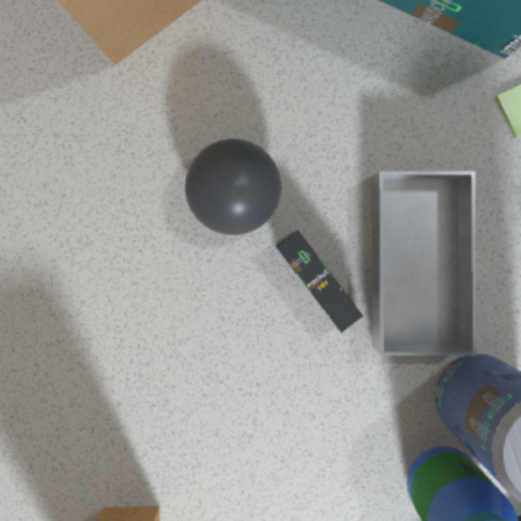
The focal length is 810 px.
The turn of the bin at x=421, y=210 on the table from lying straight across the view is 90°.
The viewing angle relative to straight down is 2°.
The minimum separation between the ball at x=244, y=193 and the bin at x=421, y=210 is 5.7 cm.
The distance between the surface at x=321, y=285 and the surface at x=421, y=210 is 8.3 cm.
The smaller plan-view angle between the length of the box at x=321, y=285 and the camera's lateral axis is 53°.
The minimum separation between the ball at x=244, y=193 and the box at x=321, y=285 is 1.5 cm.
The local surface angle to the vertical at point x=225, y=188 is 81°.
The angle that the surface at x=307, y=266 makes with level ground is 0°.
